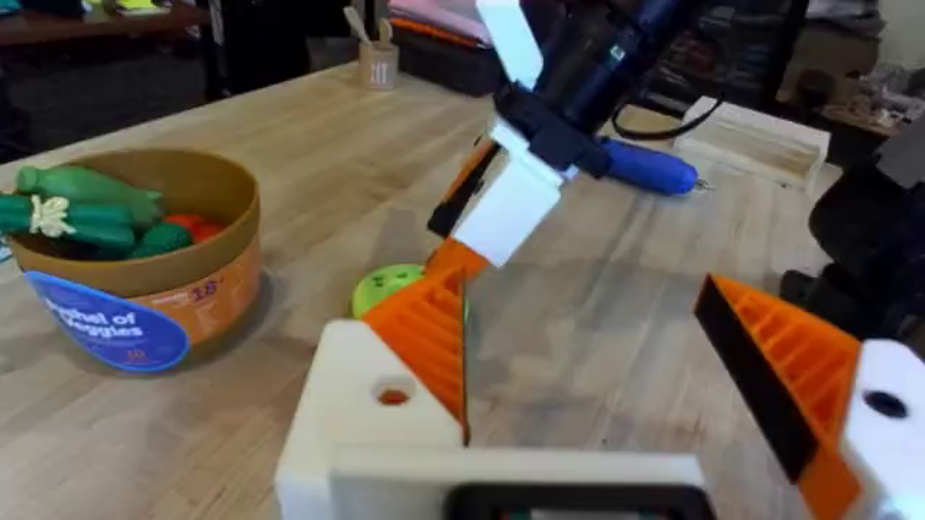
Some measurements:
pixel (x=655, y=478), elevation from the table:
22.5 centimeters
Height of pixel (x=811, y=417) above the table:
21.4 centimeters
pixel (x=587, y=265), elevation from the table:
0.0 centimeters
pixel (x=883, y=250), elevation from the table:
11.9 centimeters
